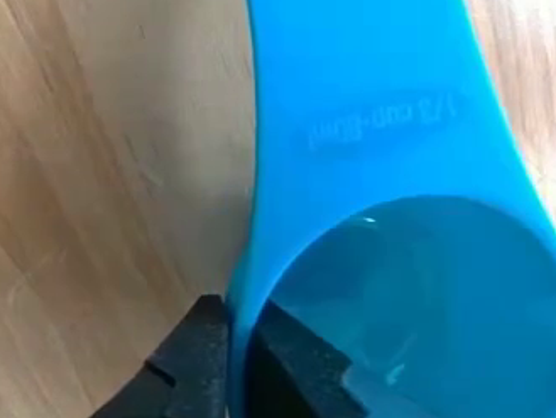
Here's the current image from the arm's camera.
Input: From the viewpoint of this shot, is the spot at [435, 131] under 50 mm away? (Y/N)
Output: N
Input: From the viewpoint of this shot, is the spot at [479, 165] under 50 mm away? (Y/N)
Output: N
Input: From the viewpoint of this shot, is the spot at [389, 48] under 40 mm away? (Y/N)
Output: N
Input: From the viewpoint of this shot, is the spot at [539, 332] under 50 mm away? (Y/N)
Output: N
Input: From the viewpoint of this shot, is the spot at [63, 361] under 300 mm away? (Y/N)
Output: Y
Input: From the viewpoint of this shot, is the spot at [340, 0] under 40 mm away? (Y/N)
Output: N
